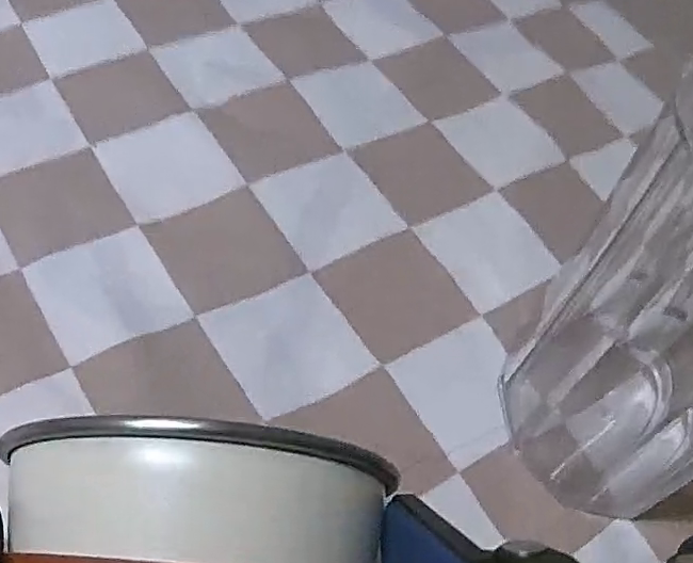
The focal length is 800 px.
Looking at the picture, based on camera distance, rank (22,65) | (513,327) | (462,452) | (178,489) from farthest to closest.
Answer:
1. (22,65)
2. (513,327)
3. (462,452)
4. (178,489)

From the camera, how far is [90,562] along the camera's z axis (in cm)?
11.3

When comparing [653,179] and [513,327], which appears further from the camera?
[513,327]

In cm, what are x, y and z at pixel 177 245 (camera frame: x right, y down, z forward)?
(-5.2, -1.1, 24.1)

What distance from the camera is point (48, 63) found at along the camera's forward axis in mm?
275

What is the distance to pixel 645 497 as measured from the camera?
0.207 m

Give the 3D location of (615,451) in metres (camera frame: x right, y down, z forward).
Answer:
(0.072, 0.043, 0.198)

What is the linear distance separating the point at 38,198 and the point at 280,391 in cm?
10.0

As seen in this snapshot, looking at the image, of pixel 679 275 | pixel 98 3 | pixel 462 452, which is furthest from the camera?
pixel 98 3

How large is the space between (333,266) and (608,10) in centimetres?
22.8

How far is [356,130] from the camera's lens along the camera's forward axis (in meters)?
0.285

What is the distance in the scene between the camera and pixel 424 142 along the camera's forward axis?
0.288m

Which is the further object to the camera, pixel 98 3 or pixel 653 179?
pixel 98 3

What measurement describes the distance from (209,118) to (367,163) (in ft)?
0.188

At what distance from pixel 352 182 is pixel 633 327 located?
12.2cm

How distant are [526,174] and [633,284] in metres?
0.125

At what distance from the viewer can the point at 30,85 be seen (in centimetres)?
26.8

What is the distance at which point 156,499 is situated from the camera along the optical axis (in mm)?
115

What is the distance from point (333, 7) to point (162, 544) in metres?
0.262

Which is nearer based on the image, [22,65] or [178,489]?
[178,489]

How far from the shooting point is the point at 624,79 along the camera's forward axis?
0.339m

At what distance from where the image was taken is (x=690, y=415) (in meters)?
0.174

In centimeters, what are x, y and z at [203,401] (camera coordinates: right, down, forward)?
(-3.9, 3.3, 21.4)
